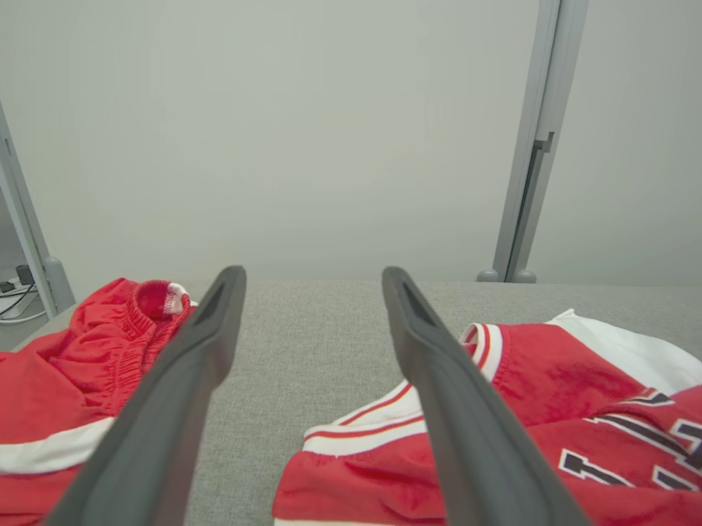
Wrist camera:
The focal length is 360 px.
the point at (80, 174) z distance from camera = 687 mm
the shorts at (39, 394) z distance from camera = 206 mm
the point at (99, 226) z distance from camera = 740 mm
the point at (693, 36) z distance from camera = 543 mm
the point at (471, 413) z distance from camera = 67 mm
